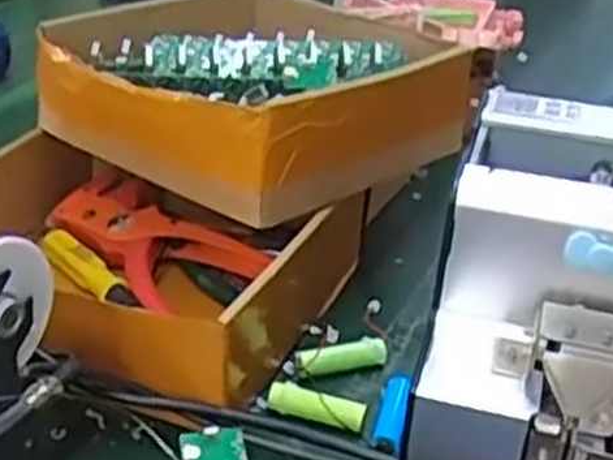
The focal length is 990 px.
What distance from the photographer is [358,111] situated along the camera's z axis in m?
0.54

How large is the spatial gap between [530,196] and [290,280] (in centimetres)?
20.3

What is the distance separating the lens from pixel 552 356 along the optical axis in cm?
40.0

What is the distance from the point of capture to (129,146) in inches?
21.46

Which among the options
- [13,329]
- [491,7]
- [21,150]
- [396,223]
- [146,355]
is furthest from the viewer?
[491,7]

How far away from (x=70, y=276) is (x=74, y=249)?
0.02 m

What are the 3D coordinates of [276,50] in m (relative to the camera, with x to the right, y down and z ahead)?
(-0.018, -0.107, 0.593)

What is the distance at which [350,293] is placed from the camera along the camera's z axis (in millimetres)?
595

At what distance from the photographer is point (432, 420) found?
1.327 ft

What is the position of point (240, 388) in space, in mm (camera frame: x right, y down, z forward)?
(-34, 82, 512)

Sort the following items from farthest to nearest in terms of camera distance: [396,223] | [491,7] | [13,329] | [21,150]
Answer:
[491,7] > [396,223] > [21,150] > [13,329]

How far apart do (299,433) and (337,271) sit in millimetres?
156

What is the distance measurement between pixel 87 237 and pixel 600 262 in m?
0.33

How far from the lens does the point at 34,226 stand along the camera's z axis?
645 mm

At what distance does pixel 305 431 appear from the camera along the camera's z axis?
1.562ft

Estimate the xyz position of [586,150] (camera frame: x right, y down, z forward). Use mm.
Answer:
(133, -38, 478)

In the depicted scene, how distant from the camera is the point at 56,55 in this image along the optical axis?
56.3cm

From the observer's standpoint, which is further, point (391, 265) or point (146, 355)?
point (391, 265)

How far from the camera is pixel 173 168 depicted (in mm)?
533

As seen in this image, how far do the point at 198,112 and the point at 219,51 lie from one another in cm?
10.3

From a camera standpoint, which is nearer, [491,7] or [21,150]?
[21,150]

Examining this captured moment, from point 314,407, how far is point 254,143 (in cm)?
13.5
